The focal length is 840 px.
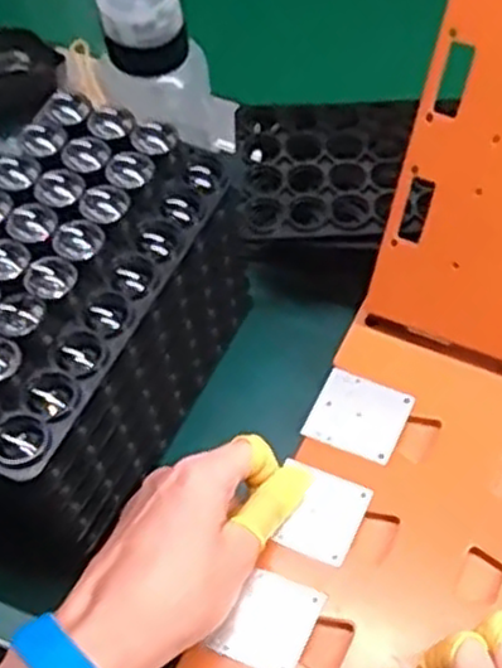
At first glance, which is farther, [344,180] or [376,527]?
[344,180]

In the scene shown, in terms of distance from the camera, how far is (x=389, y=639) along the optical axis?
0.365 meters

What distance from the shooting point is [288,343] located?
0.505 metres

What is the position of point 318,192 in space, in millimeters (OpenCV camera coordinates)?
(39, -76, 500)

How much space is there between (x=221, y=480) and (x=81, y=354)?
0.267 feet

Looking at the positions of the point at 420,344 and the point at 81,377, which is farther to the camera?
the point at 420,344

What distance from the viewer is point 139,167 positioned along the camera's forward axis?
16.93 inches

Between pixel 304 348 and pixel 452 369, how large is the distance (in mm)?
94

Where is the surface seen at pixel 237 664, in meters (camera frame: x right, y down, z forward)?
(-0.007, 0.149, 0.365)

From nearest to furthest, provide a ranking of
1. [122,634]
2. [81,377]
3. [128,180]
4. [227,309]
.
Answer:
1. [122,634]
2. [81,377]
3. [128,180]
4. [227,309]

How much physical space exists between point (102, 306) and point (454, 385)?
18.2cm

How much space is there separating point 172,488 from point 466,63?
23.9 centimetres

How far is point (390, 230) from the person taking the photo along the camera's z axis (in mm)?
447

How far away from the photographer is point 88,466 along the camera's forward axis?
0.391 m

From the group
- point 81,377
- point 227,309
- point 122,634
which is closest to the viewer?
point 122,634

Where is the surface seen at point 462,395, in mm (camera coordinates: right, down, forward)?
(111, 31, 440)

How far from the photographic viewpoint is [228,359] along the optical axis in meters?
0.502

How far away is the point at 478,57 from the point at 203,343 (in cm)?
19.7

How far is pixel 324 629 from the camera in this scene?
370mm

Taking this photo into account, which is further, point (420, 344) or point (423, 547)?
point (420, 344)

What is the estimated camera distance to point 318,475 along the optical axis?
1.363ft

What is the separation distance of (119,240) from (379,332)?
141 mm

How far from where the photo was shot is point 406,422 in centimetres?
43.3
